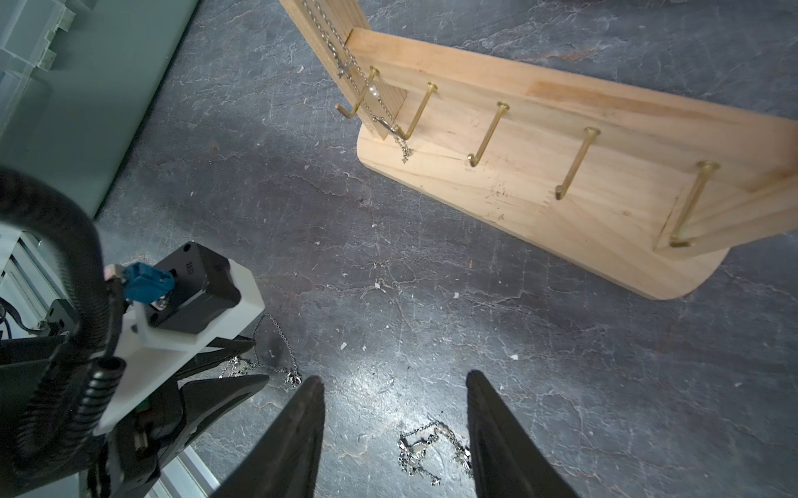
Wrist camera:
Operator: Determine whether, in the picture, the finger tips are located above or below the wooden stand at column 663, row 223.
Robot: The finger tips appear below the wooden stand at column 663, row 223 in the picture.
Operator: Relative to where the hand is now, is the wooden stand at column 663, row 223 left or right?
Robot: Confirmed: right.
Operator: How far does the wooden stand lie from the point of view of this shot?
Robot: Depth: 16.9 centimetres.
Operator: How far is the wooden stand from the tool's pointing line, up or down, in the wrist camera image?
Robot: Roughly 2.1 centimetres up.
